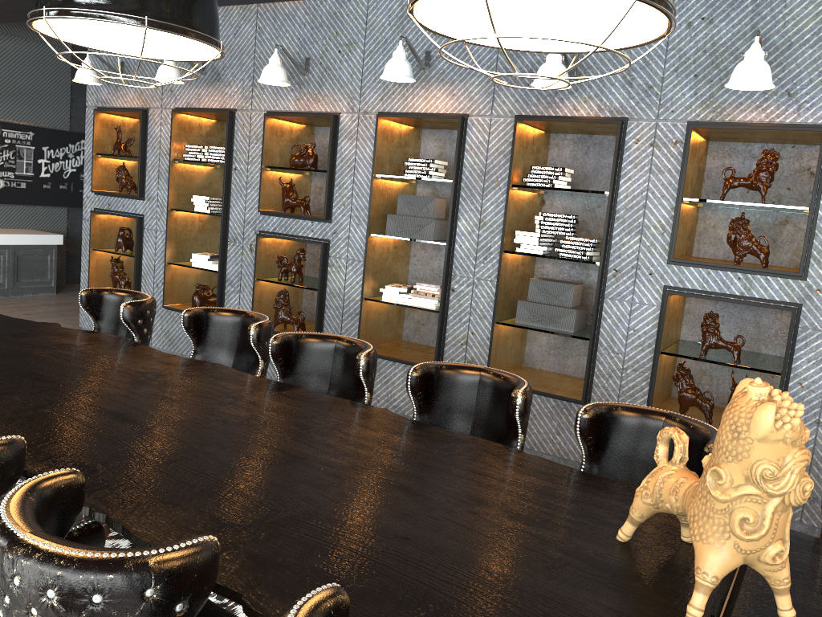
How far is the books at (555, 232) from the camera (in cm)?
481.7
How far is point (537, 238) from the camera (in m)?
4.840
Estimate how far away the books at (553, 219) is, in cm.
481.9
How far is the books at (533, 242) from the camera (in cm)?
490.0
